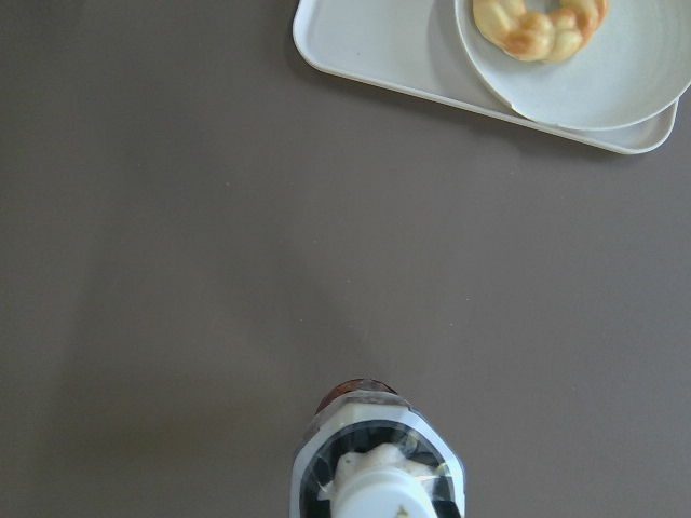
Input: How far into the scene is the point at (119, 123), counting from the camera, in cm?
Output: 35.8 centimetres.
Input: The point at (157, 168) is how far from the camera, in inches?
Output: 14.0 inches.
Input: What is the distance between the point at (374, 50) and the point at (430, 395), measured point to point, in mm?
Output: 250 millimetres.
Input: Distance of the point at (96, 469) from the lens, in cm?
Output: 32.9 centimetres.
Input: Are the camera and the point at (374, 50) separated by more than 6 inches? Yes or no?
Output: Yes.
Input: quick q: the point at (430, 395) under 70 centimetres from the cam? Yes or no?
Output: Yes.
